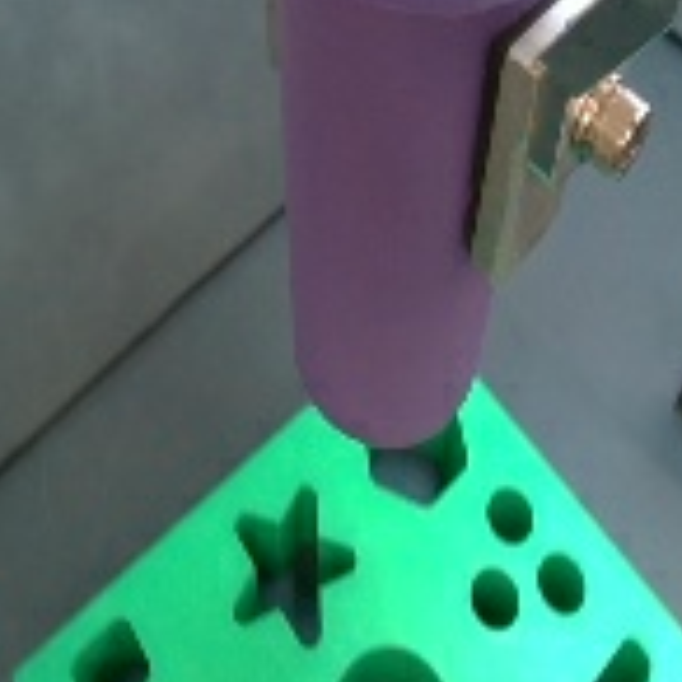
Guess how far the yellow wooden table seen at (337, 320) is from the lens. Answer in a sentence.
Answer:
I don't see a yellow wooden table.
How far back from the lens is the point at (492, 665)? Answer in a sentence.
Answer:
The camera is 31 cm from the point at (492, 665).
